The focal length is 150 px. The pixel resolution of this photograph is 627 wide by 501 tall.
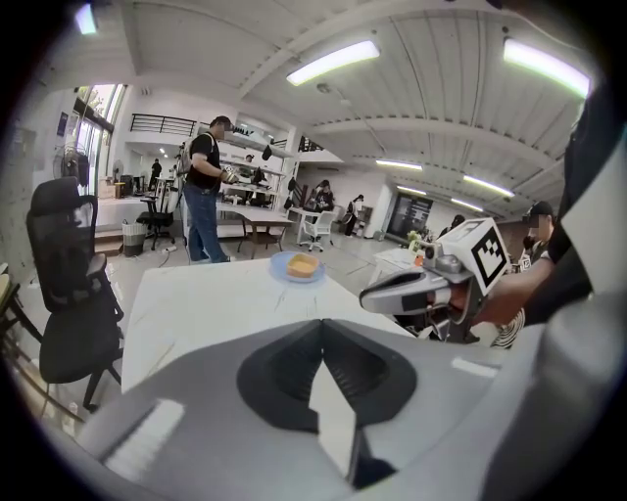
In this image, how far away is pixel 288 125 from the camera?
2895 mm

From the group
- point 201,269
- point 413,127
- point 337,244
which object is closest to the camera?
point 201,269

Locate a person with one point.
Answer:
(203, 192)

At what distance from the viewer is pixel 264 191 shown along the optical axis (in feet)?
8.340

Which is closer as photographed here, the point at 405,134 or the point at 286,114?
the point at 405,134

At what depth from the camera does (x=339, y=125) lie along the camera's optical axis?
2729 mm

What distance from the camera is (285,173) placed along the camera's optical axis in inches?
118.16

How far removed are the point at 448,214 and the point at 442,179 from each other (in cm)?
172.2

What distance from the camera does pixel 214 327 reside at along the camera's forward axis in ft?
0.941

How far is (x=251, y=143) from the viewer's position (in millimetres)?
2240

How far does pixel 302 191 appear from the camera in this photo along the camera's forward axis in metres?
6.234

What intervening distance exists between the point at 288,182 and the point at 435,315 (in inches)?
136.73

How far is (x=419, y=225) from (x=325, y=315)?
637.1 cm

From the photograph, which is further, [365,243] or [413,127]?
[365,243]

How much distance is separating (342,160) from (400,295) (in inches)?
216.21

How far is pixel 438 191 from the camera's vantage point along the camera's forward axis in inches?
171.58

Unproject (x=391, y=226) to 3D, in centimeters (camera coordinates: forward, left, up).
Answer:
(574.9, -316.6, 92.7)

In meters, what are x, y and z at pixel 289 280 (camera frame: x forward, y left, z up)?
(0.565, 0.102, -0.125)
